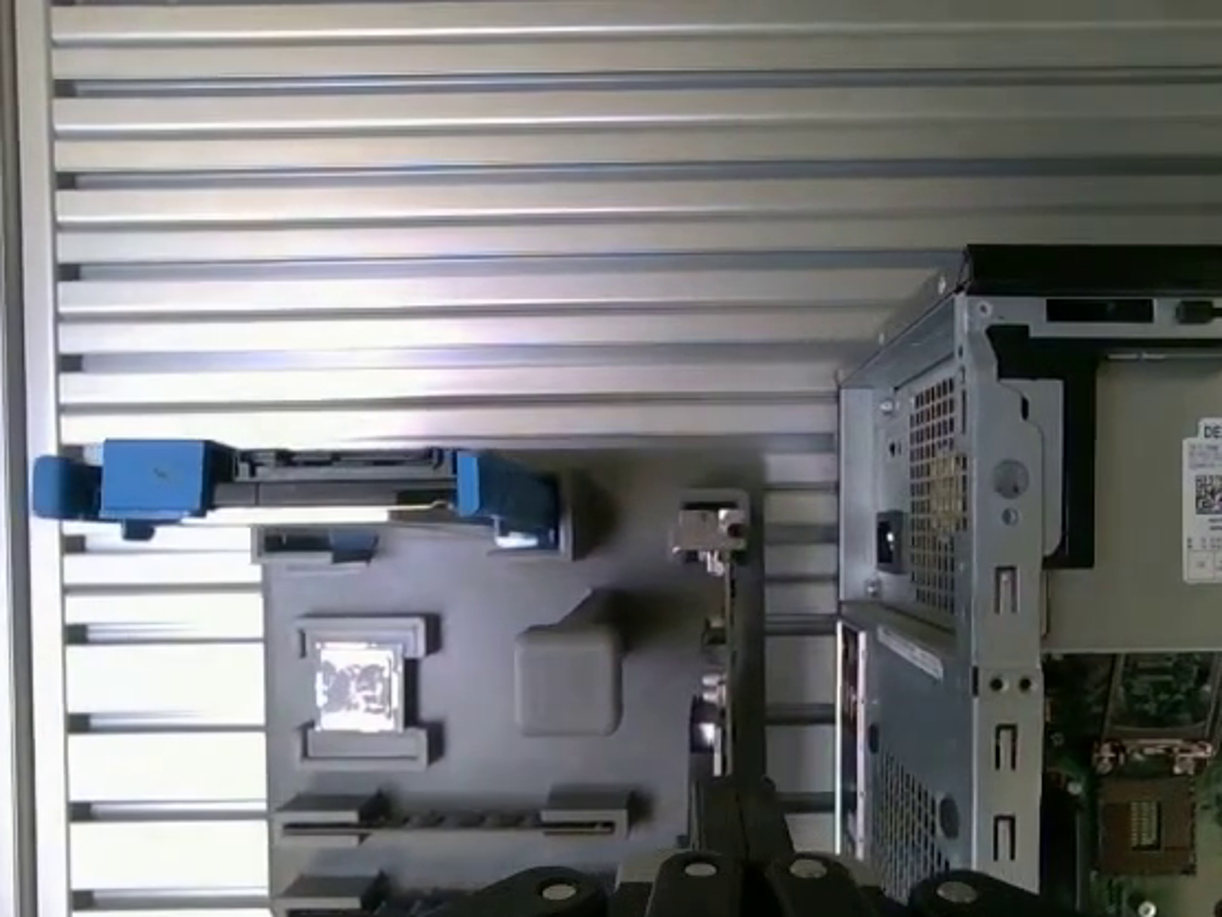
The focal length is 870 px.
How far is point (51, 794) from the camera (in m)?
0.382
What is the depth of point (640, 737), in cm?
37.4
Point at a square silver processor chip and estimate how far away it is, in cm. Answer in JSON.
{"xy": [357, 671], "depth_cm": 36.2}
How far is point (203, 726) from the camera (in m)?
0.381
